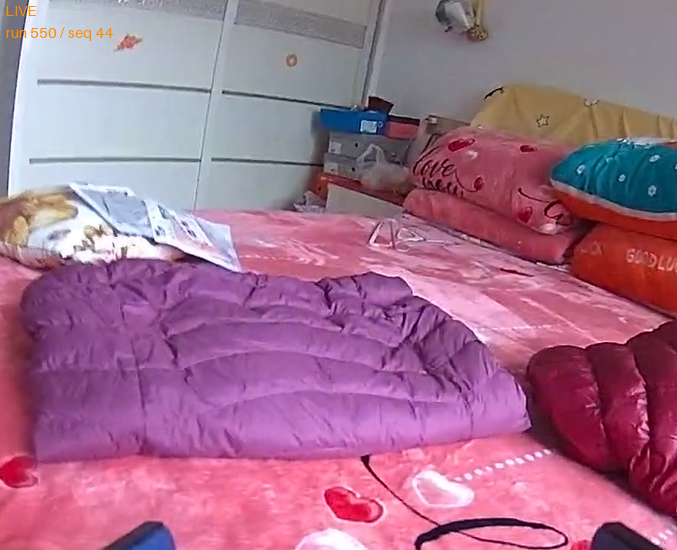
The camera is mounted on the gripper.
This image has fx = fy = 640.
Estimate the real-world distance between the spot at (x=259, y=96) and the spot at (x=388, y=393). ~2.29 metres.
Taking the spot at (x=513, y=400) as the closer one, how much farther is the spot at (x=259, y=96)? ~2.03 metres.
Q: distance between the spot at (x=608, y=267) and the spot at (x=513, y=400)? ~0.97 metres.
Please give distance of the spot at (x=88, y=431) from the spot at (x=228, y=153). ~2.31 metres.
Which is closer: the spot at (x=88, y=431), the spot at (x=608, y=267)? The spot at (x=88, y=431).
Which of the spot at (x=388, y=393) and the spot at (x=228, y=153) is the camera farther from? The spot at (x=228, y=153).
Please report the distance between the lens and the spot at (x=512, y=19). ~2.29 metres.
